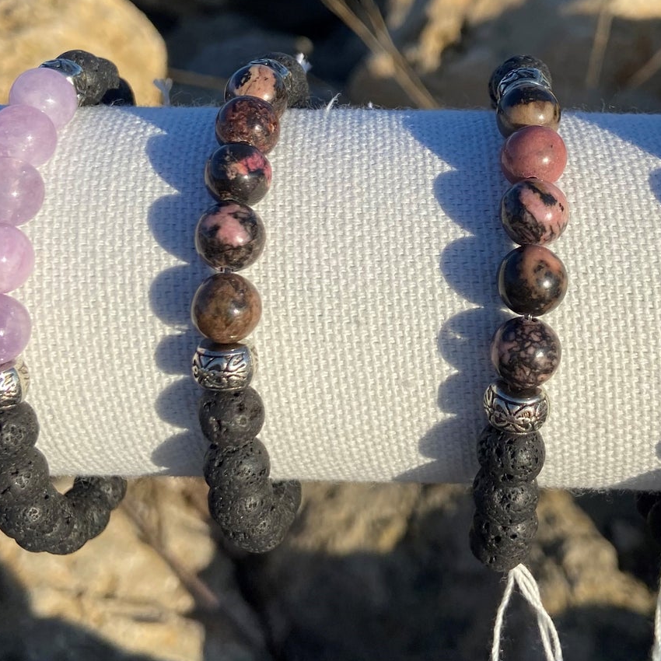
[INFO] Euclidean the rose quartz bracelet located at (9, 319)–the beaded bracelet located at (528, 301): 6.0cm.
[INFO] sensor-to-rose quartz bracelet located at (9, 319) distance: 17.0cm.
